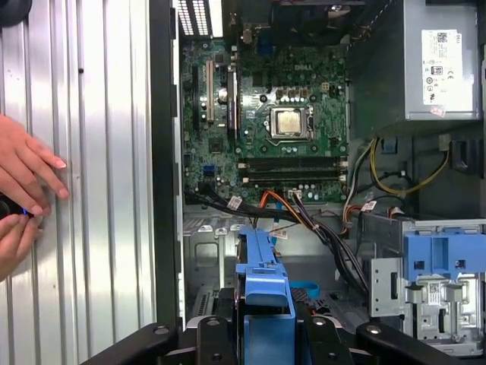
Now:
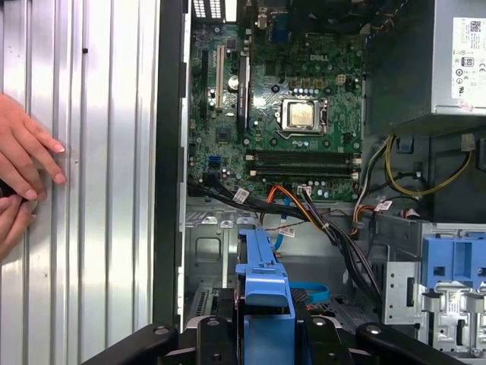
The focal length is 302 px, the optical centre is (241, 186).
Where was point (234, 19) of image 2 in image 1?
[220, 35]
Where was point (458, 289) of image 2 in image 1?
[438, 281]
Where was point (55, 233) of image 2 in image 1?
[61, 245]
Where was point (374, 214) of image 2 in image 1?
[361, 213]
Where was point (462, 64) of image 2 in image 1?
[431, 72]
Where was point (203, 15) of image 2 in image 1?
[191, 33]
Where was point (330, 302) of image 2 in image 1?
[325, 298]
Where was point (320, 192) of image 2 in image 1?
[310, 195]
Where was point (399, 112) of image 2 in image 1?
[379, 117]
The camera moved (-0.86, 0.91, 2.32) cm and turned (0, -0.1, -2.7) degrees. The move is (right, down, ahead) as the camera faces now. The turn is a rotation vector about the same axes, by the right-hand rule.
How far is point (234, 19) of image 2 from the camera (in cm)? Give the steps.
Match in image 1: (220, 35)
Lens distortion: small
With the camera's turn undone = (220, 35) rotated by (0, 0.1, 2.7) degrees = (228, 34)
Parallax in y = 34 - 19 = 15 px
Pixels from centre = 34 - 186 = -152 px
Depth = (focal length * move down - pixels from centre * move ahead) / parallax = (302 * 0.91 - (-152) * 2.32) / 15 = (274.82 - (-352.64)) / 15 = 627.46 / 15 = 41.8 cm
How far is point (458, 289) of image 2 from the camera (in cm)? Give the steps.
Match in image 1: (438, 281)
Lens distortion: small
With the camera's turn undone = (438, 281) rotated by (0, 0.1, 2.7) degrees = (434, 290)
Parallax in x = 434 - 458 = -24 px
Pixels from centre = 434 - 241 = 193 px
Depth = (focal length * move right - pixels from centre * move ahead) / parallax = (302 * (-0.86) - 193 * 2.32) / (-24) = (-259.72 - 447.76) / (-24) = -707.48 / (-24) = 29.5 cm
